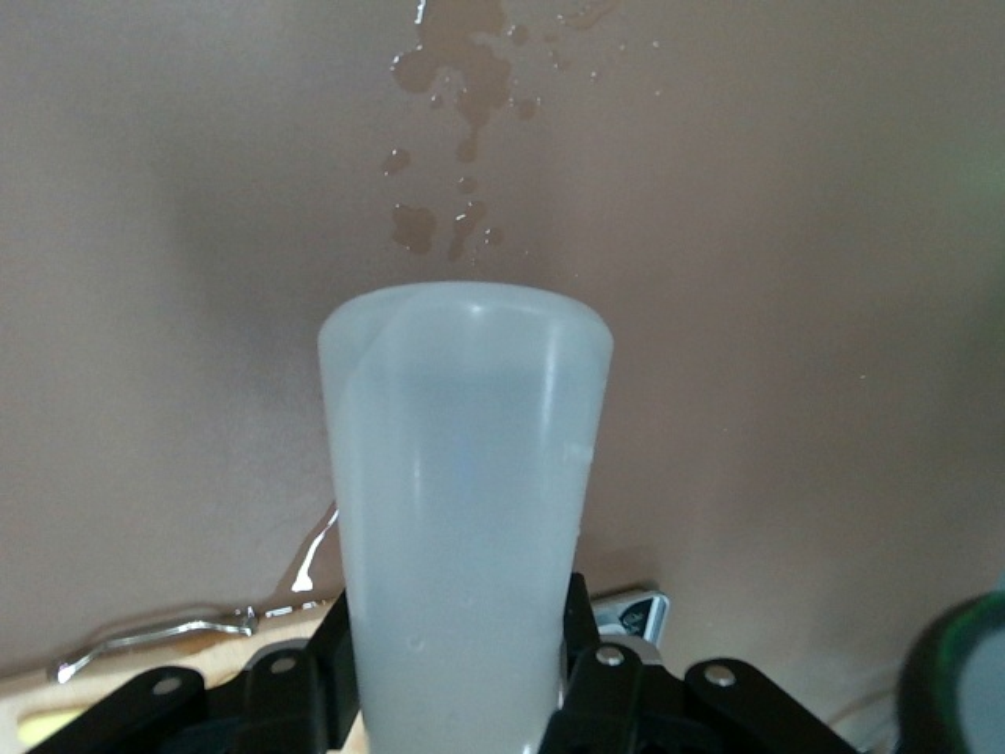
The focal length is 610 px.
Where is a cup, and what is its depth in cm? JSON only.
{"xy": [462, 385], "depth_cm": 11.6}
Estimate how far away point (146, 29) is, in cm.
24.6
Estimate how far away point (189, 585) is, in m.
0.379
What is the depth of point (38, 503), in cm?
32.3
